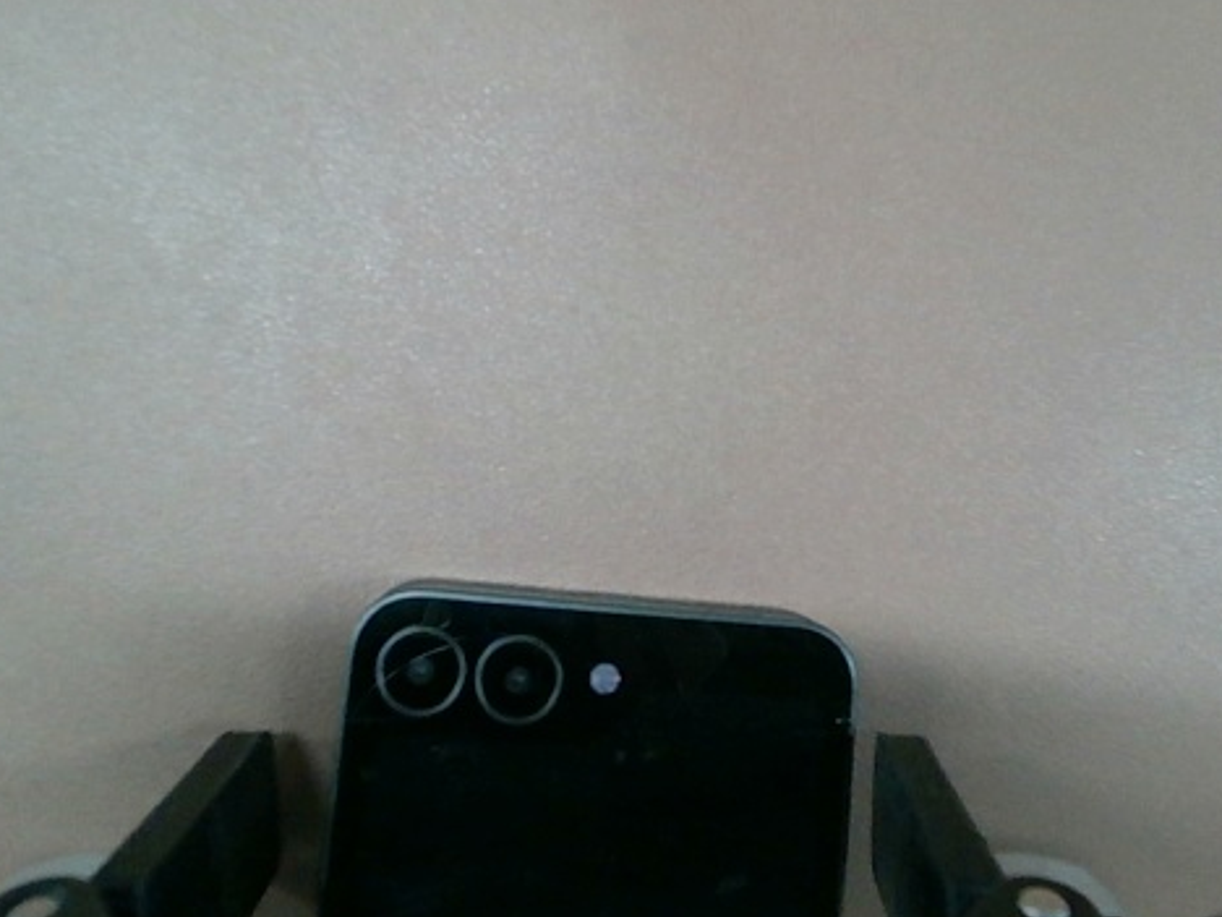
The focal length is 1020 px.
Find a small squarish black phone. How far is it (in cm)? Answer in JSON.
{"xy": [594, 787], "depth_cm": 14.1}
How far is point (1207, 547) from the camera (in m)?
0.164
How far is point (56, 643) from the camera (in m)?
0.146
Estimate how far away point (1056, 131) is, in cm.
16.8
